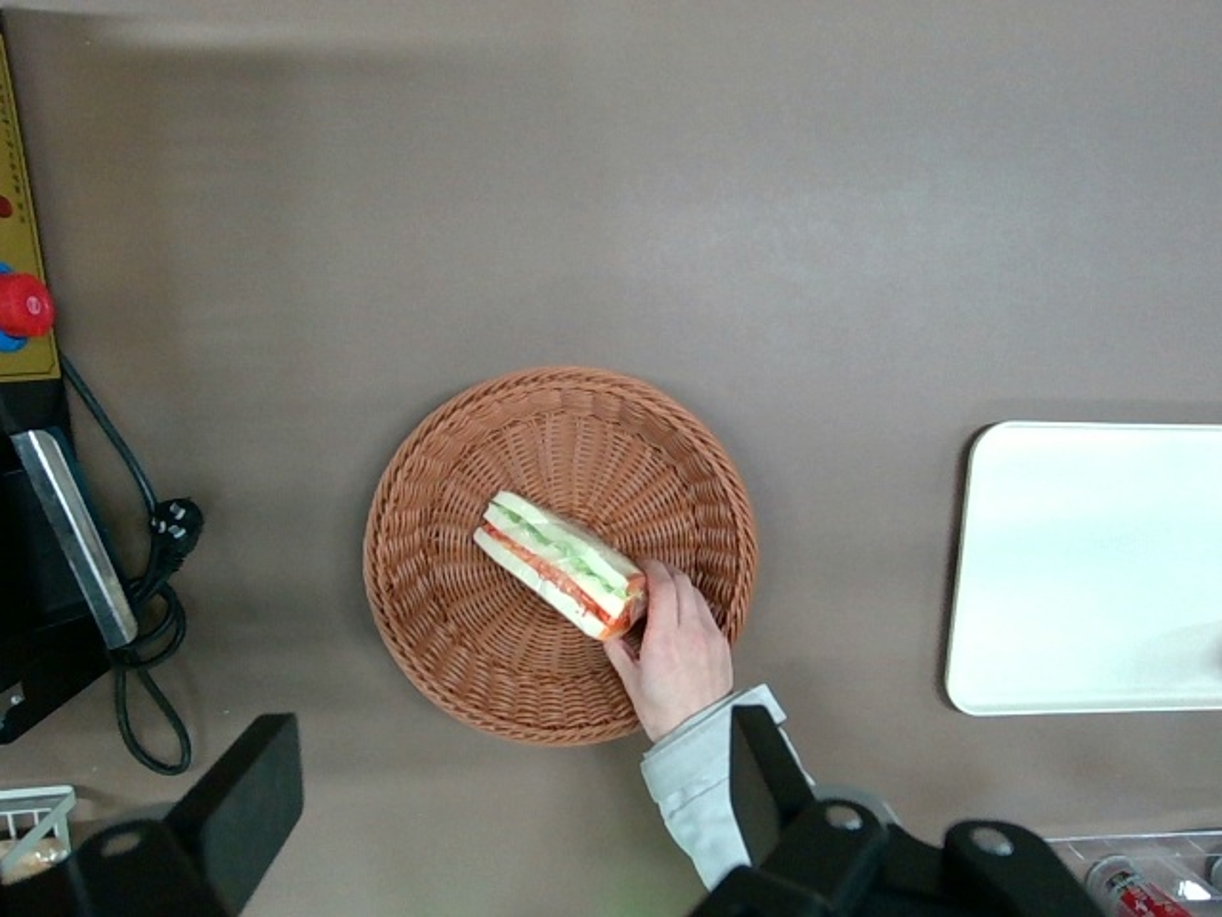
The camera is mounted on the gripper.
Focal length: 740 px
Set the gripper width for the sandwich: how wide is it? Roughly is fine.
approx. 53 mm

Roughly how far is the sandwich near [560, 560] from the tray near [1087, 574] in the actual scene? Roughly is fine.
approx. 479 mm

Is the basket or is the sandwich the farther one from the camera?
the basket

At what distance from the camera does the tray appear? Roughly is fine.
approx. 652 mm

